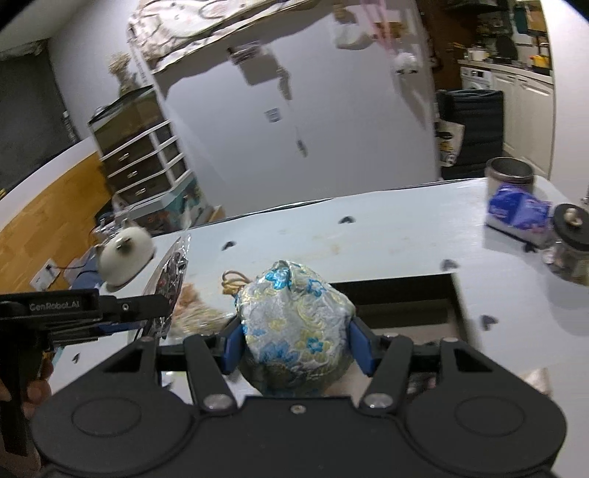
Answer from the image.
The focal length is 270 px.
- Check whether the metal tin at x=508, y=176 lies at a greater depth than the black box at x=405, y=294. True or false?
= True
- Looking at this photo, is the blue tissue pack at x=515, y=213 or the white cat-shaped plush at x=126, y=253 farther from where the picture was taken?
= white cat-shaped plush
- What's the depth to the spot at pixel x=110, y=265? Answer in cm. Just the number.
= 55.7
